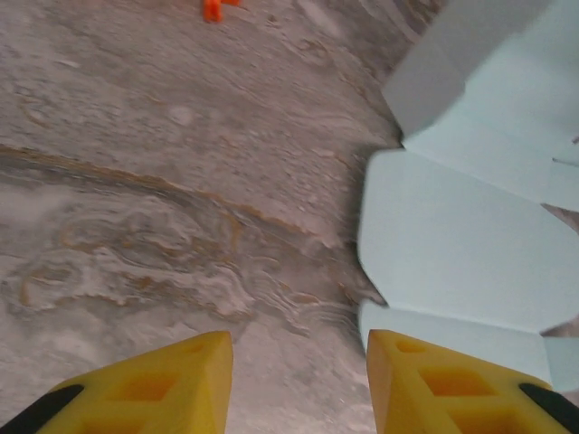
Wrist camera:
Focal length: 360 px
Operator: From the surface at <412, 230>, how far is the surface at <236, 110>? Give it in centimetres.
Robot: 13.0 centimetres
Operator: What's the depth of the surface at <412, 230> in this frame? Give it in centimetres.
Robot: 22.7 centimetres
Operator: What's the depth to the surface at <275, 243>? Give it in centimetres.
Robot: 19.0 centimetres
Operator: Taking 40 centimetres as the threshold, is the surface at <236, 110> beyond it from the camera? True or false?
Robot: false
